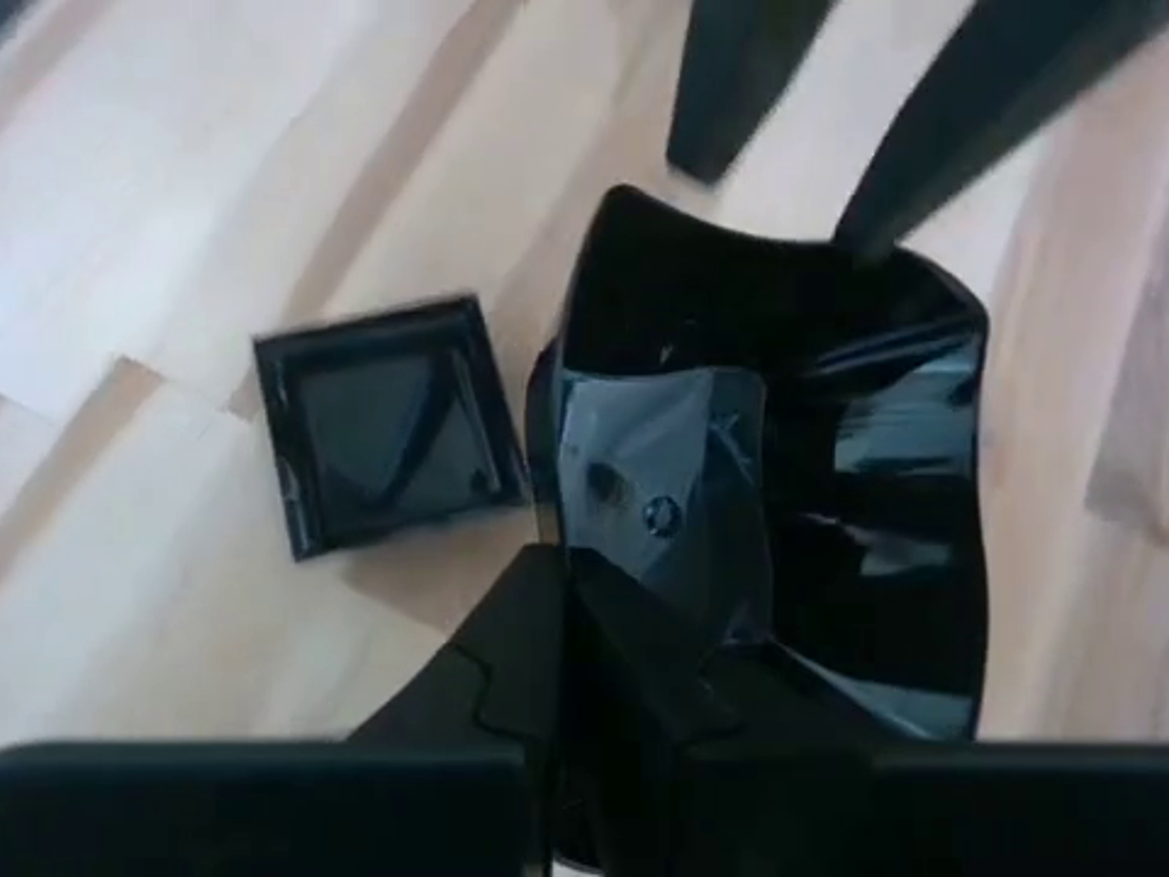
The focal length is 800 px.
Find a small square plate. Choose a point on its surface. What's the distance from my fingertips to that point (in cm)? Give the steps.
Where the fingertips would meet: at (562, 579), depth: about 10.9 cm
Small square plate: at (383, 398), depth: about 21.9 cm
Forward = object depth - fingertip depth = 21.9 - 10.9 = 11.0 cm
Right of the fingertips: about -3.9 cm
Down from the fingertips: about -3.1 cm
Straight-line distance = sqrt(forward^2 + right^2 + down^2) = sqrt(11.0^2 + (-3.9)^2 + (-3.1)^2) = 12.1 cm
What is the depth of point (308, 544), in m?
0.198
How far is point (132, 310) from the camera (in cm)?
23.0
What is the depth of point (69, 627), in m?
0.202
